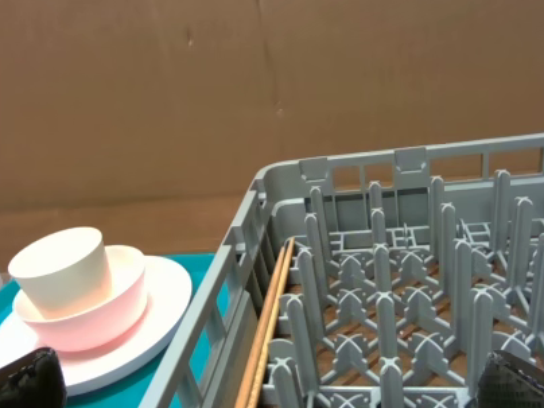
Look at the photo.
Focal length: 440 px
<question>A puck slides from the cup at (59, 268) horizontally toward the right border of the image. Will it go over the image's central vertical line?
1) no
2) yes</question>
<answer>2</answer>
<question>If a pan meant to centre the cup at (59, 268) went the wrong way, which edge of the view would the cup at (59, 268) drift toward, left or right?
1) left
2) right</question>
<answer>1</answer>
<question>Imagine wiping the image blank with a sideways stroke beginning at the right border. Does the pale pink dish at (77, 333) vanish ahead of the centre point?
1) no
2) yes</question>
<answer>1</answer>
